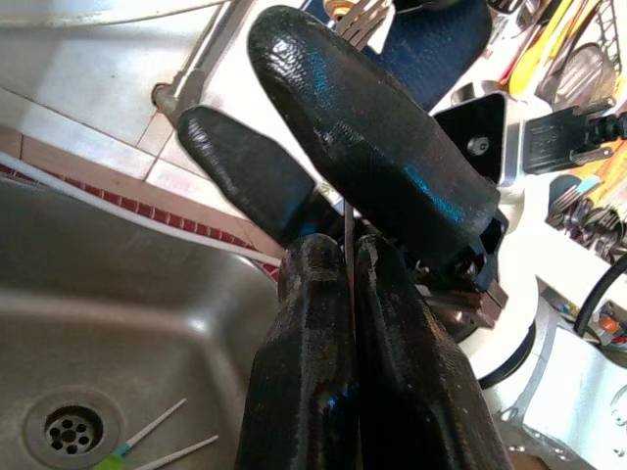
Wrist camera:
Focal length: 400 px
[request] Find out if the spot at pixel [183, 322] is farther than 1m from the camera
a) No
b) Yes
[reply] a) No
